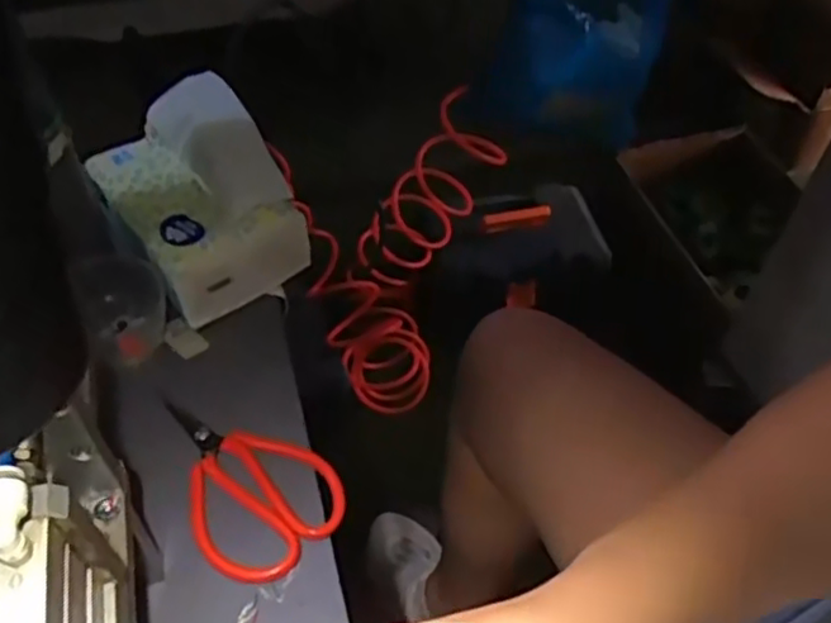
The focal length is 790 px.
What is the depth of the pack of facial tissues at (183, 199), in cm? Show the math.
Edges: (151, 104), (274, 291)
True span: about 14.4 cm
Apparent span = sqrt((274 - 151)^2 + (291 - 104)^2) = 224 px
Depth = focal length * true span / apparent span = 790 * 14.4 / 224 = 50.8 cm
